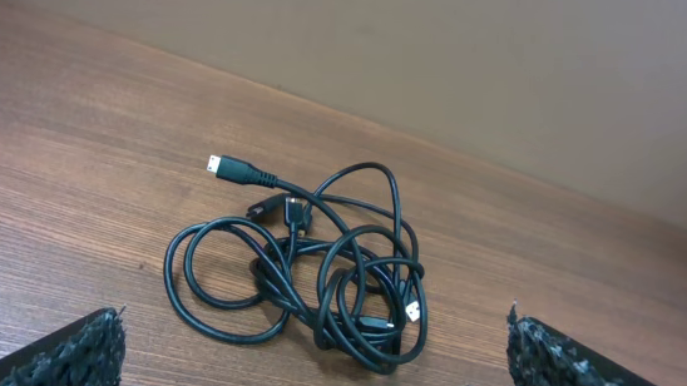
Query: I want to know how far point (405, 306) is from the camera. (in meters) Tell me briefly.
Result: The distance from the camera to point (405, 306) is 0.307 m.
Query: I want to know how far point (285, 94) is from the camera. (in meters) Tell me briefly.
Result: The distance from the camera to point (285, 94) is 0.578 m.
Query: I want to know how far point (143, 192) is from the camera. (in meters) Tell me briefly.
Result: The distance from the camera to point (143, 192) is 0.322 m.
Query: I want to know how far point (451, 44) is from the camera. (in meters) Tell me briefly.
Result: The distance from the camera to point (451, 44) is 0.558 m.
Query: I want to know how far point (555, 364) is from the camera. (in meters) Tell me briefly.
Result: The distance from the camera to point (555, 364) is 0.080 m.
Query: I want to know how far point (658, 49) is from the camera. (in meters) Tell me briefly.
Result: The distance from the camera to point (658, 49) is 0.561 m.
